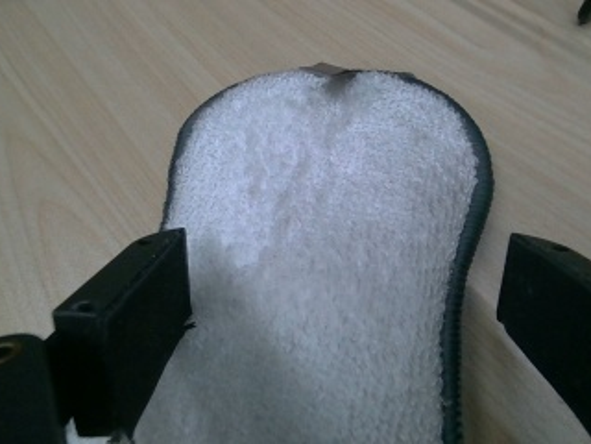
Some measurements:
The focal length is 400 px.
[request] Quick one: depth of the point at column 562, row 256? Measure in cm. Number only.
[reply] 7.4
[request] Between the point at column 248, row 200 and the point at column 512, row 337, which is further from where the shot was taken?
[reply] point at column 248, row 200
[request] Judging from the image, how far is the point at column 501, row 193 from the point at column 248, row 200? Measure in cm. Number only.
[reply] 7.8
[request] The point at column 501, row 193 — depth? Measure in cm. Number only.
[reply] 12.3
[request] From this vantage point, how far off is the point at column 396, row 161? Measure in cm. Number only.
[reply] 12.3
